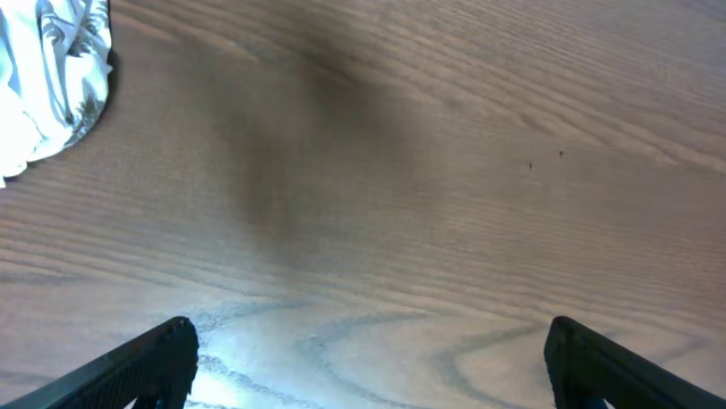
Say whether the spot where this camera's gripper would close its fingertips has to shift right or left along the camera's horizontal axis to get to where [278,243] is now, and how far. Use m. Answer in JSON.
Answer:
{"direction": "left", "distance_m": 0.066}

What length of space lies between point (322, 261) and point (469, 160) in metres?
0.157

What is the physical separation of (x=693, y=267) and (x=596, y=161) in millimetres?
157

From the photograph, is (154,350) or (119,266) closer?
(154,350)

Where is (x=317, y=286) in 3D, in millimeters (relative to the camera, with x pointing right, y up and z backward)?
(-38, -62, -284)

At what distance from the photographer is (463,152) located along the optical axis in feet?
1.080

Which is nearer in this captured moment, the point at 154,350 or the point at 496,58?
the point at 154,350

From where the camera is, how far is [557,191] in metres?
0.350

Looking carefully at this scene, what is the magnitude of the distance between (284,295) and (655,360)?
0.362m

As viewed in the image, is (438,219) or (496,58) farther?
(496,58)

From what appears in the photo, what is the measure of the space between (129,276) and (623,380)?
282 millimetres

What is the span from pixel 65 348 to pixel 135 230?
0.282 feet

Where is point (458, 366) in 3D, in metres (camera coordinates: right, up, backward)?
(0.077, -0.134, -0.305)

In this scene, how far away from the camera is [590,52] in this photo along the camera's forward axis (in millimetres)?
380

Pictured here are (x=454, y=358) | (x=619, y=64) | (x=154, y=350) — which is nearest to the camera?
(x=154, y=350)

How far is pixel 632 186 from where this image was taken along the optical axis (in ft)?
1.225

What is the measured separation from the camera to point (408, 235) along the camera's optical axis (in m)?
0.308

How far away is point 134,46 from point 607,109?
0.435m

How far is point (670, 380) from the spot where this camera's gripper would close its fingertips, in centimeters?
6.3

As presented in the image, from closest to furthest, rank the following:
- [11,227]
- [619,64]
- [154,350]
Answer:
1. [154,350]
2. [11,227]
3. [619,64]

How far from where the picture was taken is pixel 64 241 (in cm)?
24.6

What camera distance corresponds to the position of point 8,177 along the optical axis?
9.52 inches

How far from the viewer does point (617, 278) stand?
356 mm

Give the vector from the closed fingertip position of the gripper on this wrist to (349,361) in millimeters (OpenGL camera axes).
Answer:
(-12, -87, -188)

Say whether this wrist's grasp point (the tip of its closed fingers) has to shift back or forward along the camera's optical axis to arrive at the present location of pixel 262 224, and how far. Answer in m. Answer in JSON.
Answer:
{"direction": "forward", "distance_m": 0.184}

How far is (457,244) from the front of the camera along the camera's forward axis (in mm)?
318

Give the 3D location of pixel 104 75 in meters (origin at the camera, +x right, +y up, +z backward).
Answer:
(-0.175, 0.087, -0.244)
